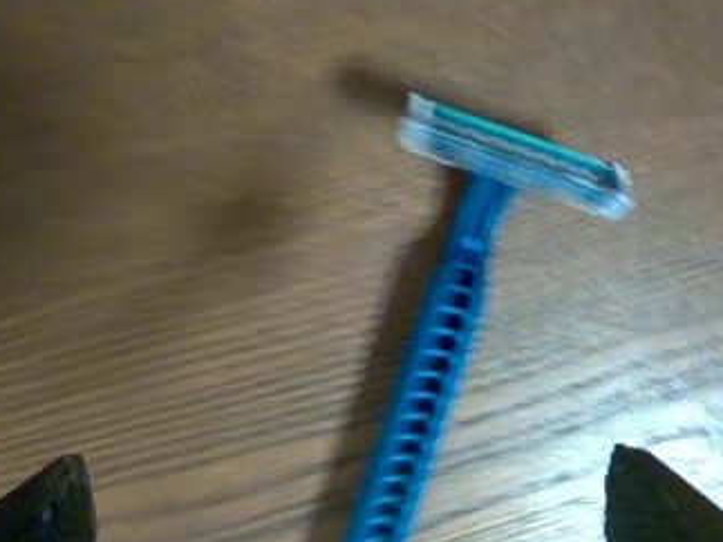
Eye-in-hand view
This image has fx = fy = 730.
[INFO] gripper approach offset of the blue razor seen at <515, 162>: 7.1 centimetres.
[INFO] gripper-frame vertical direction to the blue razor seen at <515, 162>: Up.
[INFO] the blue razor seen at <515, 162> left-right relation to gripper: Right.
